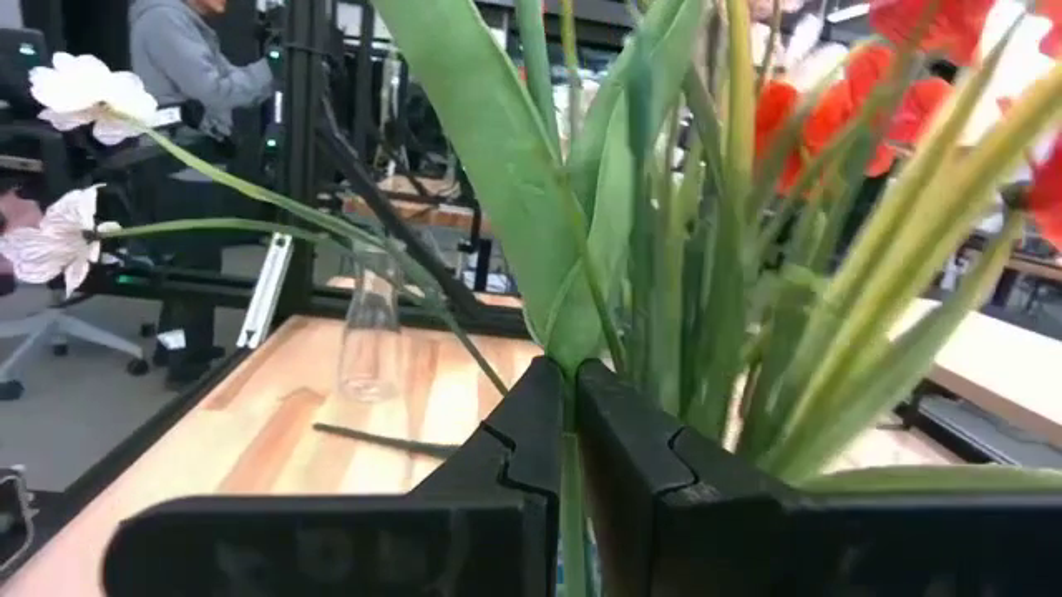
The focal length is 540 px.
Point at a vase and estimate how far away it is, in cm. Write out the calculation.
Location: (370, 350)
Edge pixels: (345, 323), (397, 323)
Size in the image = 397 - 345 = 52 px
True size ≈ 4.5 cm
Distance from the camera = focal length · true size / size in the image = 540 · 4.5 / 52 = 46.7 cm
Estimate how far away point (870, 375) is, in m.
0.104
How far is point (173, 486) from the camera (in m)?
0.342
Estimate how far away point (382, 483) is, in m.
0.379
